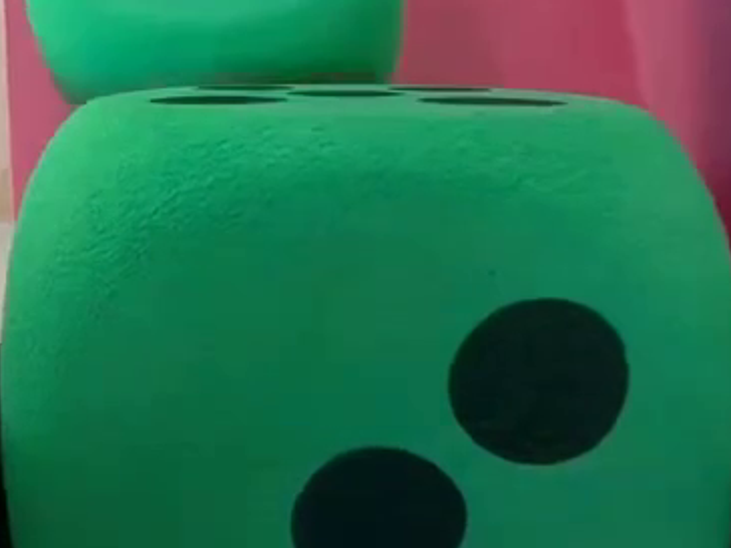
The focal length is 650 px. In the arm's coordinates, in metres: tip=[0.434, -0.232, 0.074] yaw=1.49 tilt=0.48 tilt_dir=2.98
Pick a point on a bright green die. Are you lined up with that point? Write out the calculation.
Bright green die: at (370, 330)
Spot straight below the gripper: (344, 328)
Offset right in the picture ≈ -0.004 m
Offset up in the picture ≈ 0.002 m
Picture right, in the arm's axes = (cos(yaw), sin(yaw)) = (cos(1.49), sin(1.49)) = (0.081, 0.997)
Picture up, in the arm's axes = (-sin(yaw), cos(yaw)) = (-0.997, 0.081)
Move = offset right × picture right + offset up × picture up = -0.004 × (0.081, 0.997) + 0.002 × (-0.997, 0.081) = (-0.002, -0.004) m
Goal = tip + move = (0.434, -0.232) + (-0.002, -0.004) = (0.432, -0.236) m
Length of the move = √((-0.002)² + (-0.004)²) = 0.004 m
Lined up (within 0.02 m)? 0.004 < 0.02, so yes
